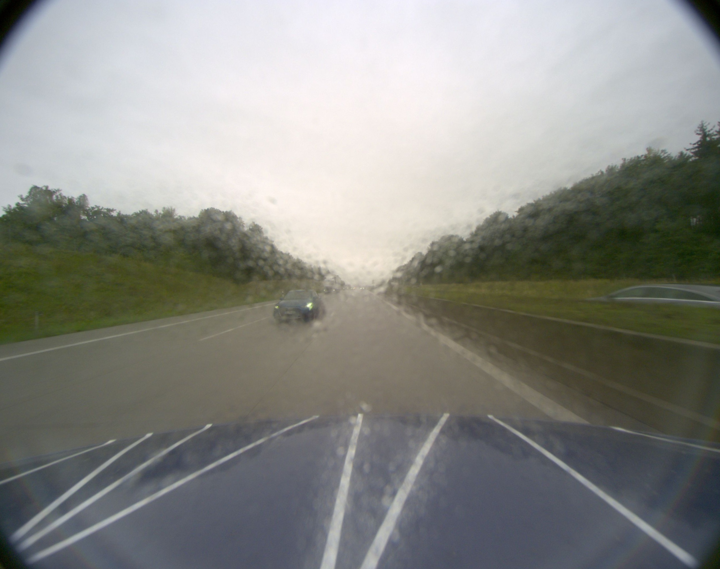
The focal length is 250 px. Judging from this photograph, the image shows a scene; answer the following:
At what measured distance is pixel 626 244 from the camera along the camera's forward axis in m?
39.3

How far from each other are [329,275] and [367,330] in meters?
50.6

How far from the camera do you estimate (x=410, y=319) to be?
38.0 feet

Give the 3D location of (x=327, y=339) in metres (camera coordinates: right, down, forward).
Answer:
(-1.06, 1.64, 7.98)

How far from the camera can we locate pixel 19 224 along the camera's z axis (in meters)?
19.8

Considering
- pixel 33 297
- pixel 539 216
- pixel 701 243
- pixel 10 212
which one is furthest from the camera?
pixel 539 216

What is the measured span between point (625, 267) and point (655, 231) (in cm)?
551

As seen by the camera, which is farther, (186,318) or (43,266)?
(43,266)

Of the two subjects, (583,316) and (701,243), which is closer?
(583,316)

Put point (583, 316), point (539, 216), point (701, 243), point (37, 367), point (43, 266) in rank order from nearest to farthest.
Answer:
point (583, 316), point (37, 367), point (43, 266), point (701, 243), point (539, 216)

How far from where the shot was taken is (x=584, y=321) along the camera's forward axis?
4761 mm

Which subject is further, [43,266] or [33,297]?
[43,266]

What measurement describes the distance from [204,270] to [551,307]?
4322cm

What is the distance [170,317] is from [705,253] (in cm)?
5232

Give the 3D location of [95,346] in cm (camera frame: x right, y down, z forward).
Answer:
(-858, 190, 817)

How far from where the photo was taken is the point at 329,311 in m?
16.4

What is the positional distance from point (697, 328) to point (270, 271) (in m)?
82.4

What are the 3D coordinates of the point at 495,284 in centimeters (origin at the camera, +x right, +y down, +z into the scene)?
(2789, -55, 5245)

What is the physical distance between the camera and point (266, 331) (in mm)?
9868

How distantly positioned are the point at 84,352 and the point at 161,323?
6554 millimetres

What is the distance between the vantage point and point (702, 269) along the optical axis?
26.7 m

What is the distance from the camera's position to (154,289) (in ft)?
73.6

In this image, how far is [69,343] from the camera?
8720 mm
